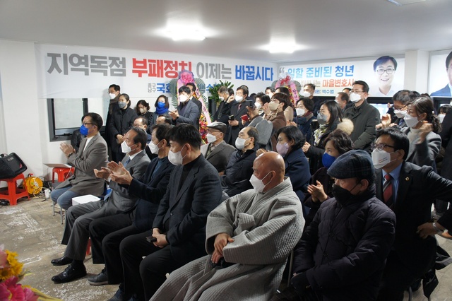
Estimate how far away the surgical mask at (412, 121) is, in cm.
262.0
